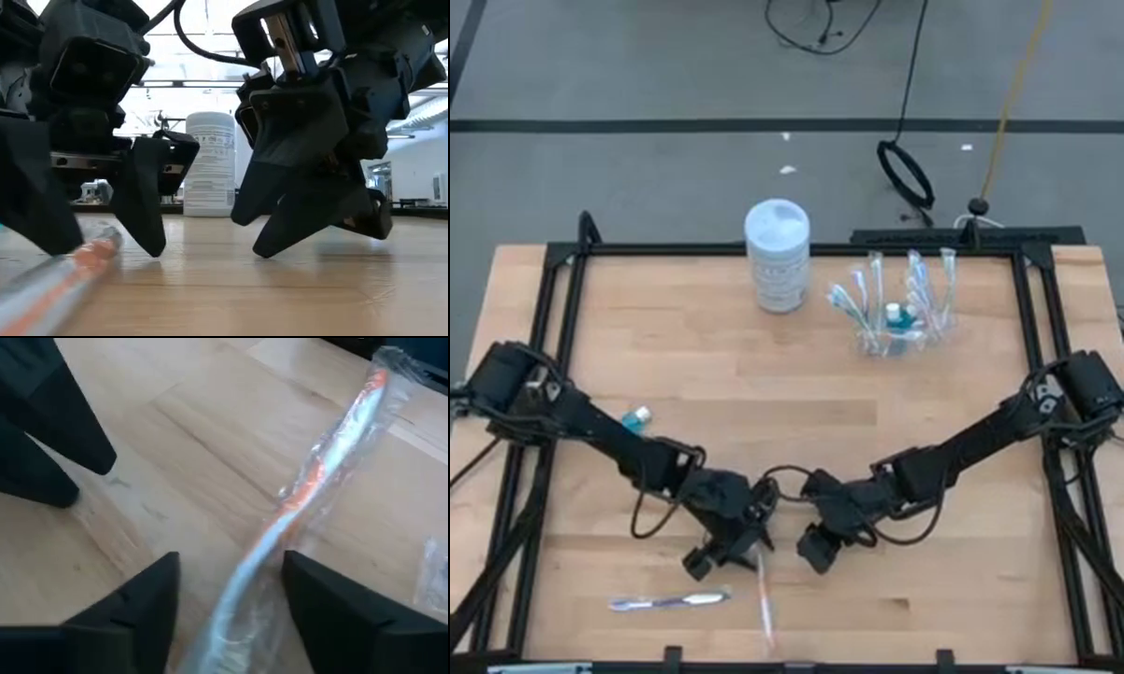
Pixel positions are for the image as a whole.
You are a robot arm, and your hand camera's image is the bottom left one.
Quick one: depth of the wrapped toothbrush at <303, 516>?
About 11.3 centimeters.
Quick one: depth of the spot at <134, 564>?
About 10.2 centimeters.
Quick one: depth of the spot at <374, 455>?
About 12.8 centimeters.
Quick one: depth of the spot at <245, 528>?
About 11.0 centimeters.
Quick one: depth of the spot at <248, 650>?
About 9.2 centimeters.
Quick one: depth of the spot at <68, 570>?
About 9.9 centimeters.
